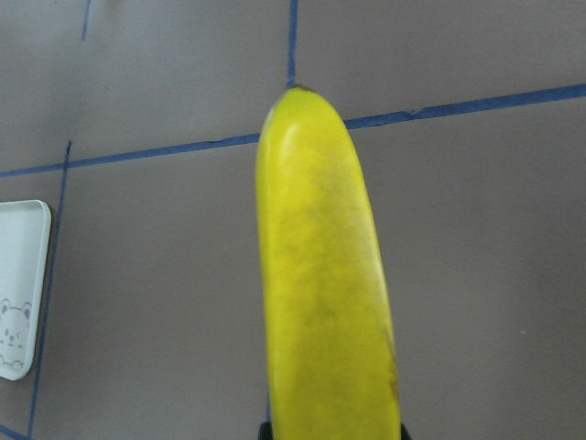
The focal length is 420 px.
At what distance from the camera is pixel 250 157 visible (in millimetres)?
464

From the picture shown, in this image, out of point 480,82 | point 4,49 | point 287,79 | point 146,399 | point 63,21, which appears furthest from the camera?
point 4,49

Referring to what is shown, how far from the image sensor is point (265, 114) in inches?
18.26

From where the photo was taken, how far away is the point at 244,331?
0.43 meters

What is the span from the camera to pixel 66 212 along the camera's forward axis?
2.064ft

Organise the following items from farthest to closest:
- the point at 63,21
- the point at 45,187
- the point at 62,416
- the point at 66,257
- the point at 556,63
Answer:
the point at 63,21
the point at 45,187
the point at 66,257
the point at 62,416
the point at 556,63

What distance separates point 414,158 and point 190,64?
1.059 feet

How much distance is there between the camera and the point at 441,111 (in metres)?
0.36

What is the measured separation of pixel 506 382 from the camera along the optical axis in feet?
1.01

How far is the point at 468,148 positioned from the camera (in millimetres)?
349

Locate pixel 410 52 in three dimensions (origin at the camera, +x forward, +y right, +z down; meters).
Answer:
(0.388, 0.107, -0.152)

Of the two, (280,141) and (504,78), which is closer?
(280,141)

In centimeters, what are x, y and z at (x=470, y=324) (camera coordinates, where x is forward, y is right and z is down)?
(32.8, 13.6, 8.2)

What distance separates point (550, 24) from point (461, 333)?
252 millimetres

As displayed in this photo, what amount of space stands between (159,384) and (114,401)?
0.265ft

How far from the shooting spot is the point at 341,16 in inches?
17.01

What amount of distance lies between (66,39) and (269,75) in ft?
1.48

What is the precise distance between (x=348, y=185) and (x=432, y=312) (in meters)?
0.26

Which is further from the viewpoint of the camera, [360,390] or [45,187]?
[45,187]

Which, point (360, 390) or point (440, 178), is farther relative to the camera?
point (440, 178)

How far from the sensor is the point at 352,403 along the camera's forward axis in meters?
0.11

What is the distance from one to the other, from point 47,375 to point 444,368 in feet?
1.78

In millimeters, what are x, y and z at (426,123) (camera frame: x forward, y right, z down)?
(370, 115, -83)
